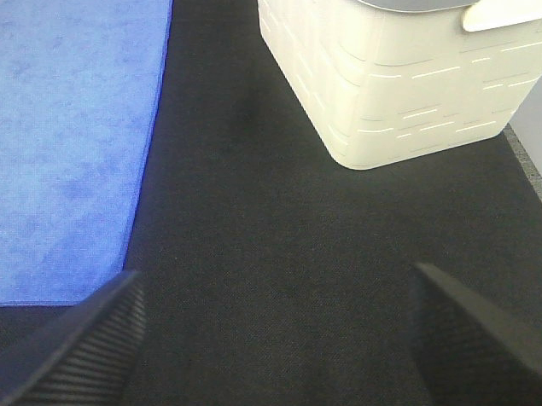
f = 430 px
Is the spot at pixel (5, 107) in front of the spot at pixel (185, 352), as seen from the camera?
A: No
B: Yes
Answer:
A
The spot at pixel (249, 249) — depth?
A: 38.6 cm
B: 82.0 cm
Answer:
A
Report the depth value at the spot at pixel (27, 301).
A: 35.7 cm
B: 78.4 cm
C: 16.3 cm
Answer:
A
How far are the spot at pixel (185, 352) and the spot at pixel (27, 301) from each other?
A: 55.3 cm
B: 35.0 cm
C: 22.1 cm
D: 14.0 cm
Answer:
D
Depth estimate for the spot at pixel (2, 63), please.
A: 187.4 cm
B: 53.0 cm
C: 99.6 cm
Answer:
B
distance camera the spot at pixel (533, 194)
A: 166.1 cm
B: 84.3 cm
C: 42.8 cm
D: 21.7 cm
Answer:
C
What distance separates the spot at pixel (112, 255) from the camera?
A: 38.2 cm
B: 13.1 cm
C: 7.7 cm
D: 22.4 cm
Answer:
A
